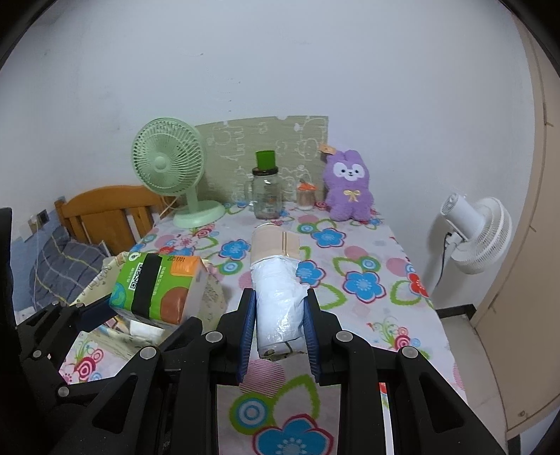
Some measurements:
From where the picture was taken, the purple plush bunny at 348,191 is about 0.566 m away.
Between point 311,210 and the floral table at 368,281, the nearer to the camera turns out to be the floral table at 368,281.
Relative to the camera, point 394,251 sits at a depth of 0.449 m.
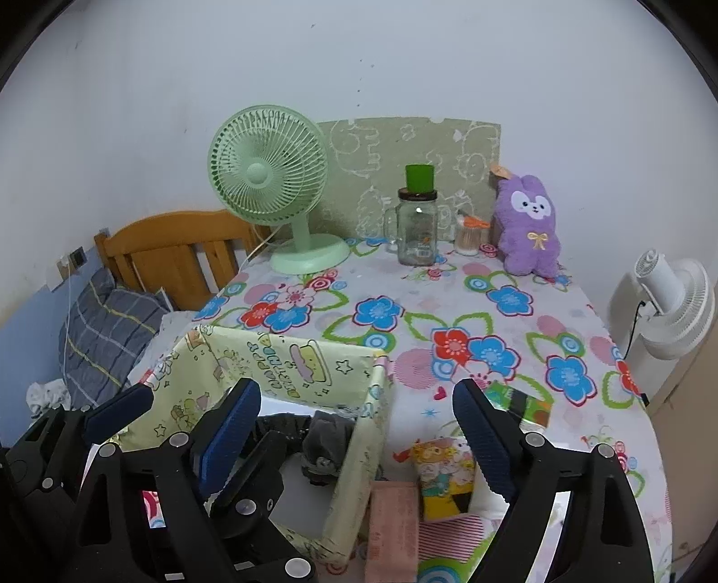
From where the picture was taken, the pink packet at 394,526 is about 0.156 m away.
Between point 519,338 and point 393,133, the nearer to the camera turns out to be point 519,338.
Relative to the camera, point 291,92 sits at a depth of 0.502 m.
